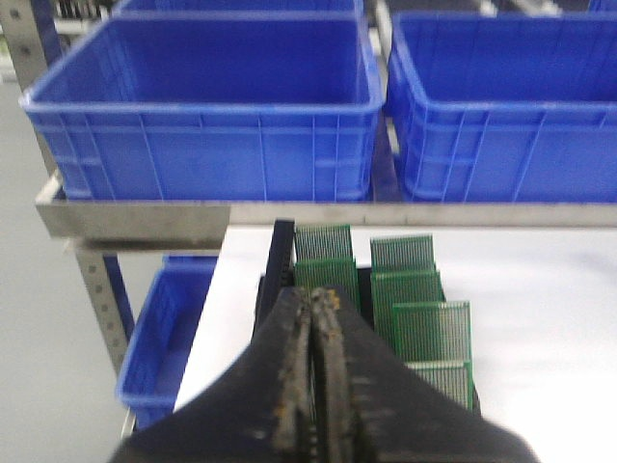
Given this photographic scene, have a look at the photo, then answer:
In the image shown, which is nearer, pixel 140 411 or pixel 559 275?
pixel 559 275

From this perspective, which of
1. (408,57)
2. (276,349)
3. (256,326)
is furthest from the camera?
(408,57)

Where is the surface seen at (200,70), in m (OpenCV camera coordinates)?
(-0.191, -0.244, 0.831)

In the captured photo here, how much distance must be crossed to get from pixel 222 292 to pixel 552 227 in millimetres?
446

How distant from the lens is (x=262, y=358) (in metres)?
0.085

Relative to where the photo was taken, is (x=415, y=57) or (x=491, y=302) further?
(x=415, y=57)

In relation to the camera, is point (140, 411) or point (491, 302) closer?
point (491, 302)

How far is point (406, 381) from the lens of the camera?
76 mm

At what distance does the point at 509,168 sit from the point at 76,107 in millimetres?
523

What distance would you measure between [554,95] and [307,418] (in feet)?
3.009

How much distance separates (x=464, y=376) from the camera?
0.330 m

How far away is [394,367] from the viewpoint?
0.082 metres

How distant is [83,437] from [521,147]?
51.33 inches

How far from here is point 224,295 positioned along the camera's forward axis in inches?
20.88

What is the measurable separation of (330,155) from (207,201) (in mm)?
181

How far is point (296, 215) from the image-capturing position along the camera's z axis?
0.640 metres

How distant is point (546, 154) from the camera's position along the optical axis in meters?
0.583

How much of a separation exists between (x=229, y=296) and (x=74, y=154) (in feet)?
0.872

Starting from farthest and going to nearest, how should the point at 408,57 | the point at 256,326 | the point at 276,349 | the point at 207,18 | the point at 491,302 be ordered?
1. the point at 207,18
2. the point at 408,57
3. the point at 491,302
4. the point at 256,326
5. the point at 276,349

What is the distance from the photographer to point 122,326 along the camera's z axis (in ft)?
3.113

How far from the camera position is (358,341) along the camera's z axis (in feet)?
0.302

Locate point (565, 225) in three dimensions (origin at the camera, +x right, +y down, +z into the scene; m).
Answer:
(0.345, 0.020, 0.641)

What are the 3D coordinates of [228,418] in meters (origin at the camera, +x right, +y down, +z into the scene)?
(-0.011, 0.027, 0.063)
